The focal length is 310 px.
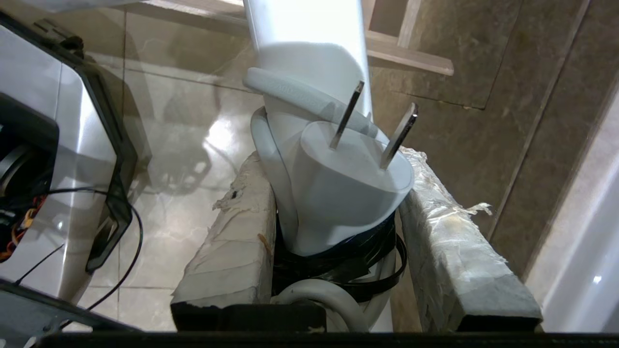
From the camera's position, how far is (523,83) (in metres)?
0.36

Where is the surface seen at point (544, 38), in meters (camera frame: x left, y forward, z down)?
(-0.257, 0.343, -0.151)

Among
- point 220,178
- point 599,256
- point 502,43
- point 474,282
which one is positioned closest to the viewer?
point 474,282

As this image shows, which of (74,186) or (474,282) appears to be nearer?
(474,282)

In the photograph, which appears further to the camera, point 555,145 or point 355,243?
point 555,145

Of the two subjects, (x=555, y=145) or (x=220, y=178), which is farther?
(x=220, y=178)

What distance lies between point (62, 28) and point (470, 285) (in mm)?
812

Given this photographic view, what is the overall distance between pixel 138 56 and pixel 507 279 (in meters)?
0.81

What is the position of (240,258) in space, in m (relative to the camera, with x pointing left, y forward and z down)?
(0.019, 0.080, 0.022)

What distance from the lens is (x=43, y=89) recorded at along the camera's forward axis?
47.0 centimetres

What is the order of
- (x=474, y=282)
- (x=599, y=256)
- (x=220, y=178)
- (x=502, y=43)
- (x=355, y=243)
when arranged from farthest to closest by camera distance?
(x=220, y=178), (x=502, y=43), (x=599, y=256), (x=355, y=243), (x=474, y=282)

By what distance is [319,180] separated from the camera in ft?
0.31

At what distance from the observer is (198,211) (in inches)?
32.60

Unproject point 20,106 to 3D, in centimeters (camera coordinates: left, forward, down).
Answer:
(44.4, 47.1, -10.3)

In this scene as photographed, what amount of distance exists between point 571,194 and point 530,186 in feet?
0.13

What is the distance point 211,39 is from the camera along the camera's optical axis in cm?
71.6

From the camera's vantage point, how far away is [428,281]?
0.302ft

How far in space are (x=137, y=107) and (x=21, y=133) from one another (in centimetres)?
25.4

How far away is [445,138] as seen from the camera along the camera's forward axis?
1.602 feet

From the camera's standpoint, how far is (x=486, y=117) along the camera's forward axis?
412 mm

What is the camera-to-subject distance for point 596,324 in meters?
0.34

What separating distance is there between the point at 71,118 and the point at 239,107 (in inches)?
14.12

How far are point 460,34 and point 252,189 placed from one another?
1.613ft
